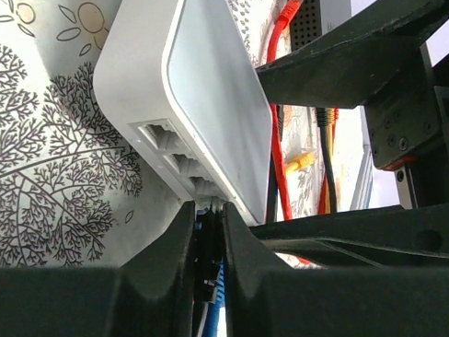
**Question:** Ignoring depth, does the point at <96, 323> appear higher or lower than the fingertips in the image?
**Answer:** lower

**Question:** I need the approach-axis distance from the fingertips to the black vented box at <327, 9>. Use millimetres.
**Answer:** 217 mm

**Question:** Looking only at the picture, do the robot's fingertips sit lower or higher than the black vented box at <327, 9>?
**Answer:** lower

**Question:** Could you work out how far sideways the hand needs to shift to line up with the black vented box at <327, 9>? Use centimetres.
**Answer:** 9.2 cm right

